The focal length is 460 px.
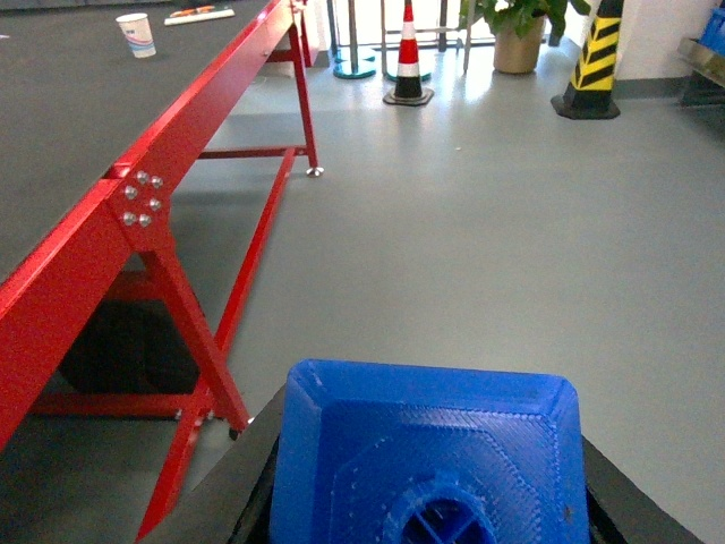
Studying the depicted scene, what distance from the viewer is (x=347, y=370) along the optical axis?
0.221ft

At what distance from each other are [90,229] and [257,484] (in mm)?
643

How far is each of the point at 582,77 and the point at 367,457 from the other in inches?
118.45

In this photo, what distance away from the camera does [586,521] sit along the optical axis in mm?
63

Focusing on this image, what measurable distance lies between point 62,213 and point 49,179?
115 mm

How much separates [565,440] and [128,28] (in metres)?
1.333

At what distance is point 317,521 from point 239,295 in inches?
56.41

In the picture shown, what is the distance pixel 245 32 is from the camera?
126.1 centimetres

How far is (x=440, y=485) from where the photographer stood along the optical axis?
0.199 ft

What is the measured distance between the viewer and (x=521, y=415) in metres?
0.065

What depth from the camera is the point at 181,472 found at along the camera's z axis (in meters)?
1.023

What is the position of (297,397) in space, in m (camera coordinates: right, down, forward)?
(-0.011, 0.016, 0.066)

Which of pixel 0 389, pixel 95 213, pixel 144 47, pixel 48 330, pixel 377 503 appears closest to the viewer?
pixel 377 503

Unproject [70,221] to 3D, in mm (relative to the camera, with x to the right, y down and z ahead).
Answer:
(-383, -79, 578)

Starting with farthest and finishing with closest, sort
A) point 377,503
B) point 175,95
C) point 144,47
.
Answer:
point 144,47 > point 175,95 > point 377,503

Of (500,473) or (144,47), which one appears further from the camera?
(144,47)

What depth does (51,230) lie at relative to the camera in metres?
0.564

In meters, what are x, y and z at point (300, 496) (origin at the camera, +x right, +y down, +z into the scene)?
(-0.010, 0.029, 0.062)

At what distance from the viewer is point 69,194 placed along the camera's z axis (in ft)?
2.053

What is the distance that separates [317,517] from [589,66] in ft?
9.850

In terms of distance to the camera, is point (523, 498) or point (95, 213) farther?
point (95, 213)

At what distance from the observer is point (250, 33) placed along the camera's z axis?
125.5 cm

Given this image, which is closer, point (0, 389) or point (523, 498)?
point (523, 498)
